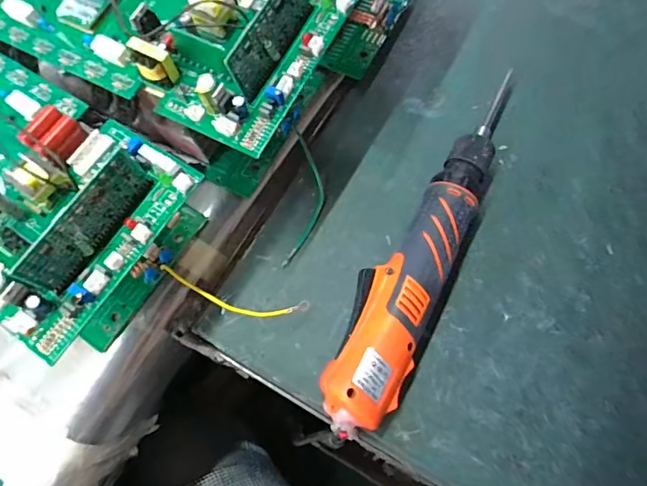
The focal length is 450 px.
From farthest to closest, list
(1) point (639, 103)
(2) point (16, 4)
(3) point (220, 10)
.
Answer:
(1) point (639, 103), (2) point (16, 4), (3) point (220, 10)

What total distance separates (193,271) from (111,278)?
0.11 meters

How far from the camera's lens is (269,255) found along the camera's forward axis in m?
0.35

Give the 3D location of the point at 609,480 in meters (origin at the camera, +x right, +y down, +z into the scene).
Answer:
(0.186, 0.155, 0.295)

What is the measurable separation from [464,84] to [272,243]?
0.22m

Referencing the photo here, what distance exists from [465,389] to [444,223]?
0.384ft

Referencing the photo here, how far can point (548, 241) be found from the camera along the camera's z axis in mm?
355

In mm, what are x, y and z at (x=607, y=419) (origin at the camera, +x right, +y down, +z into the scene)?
(191, 120, 307)

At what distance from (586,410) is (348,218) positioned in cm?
21.4

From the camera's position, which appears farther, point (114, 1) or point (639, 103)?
point (639, 103)

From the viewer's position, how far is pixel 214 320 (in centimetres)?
33.2

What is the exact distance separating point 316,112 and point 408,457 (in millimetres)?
277

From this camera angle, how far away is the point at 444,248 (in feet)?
1.02

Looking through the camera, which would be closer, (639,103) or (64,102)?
(64,102)

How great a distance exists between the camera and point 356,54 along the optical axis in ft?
1.30

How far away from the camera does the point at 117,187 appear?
0.774ft

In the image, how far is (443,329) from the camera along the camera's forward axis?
1.086 ft

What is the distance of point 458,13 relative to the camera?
1.413 feet

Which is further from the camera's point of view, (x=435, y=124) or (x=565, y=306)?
(x=435, y=124)

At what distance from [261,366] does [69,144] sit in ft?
0.61

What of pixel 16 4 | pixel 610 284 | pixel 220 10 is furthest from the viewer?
pixel 610 284

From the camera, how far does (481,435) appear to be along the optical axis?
306 millimetres

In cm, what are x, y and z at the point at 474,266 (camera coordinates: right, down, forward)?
(11.4, 1.8, 34.6)
